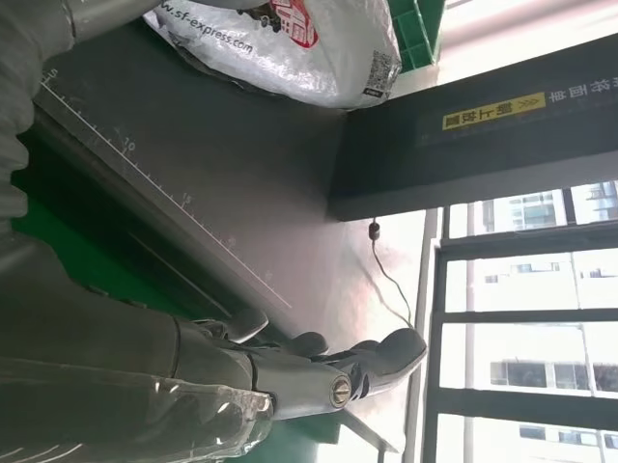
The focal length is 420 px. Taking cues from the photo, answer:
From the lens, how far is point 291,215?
14.94 inches

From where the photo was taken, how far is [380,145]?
447mm

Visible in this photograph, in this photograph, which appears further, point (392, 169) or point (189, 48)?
point (392, 169)

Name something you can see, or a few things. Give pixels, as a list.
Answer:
- cable (391, 279)

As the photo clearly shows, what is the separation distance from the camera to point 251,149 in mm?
340

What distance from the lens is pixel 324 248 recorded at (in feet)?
1.393

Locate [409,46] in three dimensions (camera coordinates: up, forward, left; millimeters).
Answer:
(269, 605, -147)

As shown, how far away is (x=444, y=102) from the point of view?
1.423 ft

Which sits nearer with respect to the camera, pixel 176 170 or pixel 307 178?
pixel 176 170

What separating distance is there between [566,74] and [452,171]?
0.134 metres

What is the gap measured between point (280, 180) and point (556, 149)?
231 mm

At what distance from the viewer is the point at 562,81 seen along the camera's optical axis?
372 millimetres

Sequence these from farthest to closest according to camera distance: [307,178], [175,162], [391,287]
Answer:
[391,287], [307,178], [175,162]

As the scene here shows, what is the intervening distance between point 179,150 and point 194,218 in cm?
4.6

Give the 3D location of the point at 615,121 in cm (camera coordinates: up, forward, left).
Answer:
(8.7, 32.5, -24.2)

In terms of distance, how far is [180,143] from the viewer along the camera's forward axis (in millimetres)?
277

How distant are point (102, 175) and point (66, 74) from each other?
54 mm

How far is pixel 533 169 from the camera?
0.342 meters
